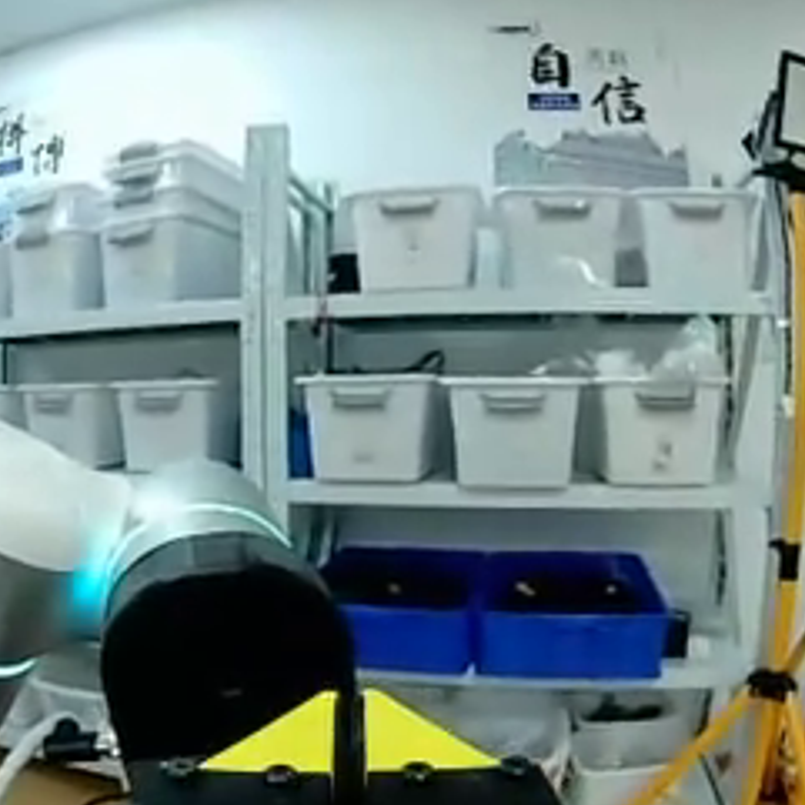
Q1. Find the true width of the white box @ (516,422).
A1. 24.7 cm

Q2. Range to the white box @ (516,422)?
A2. 139.9 cm

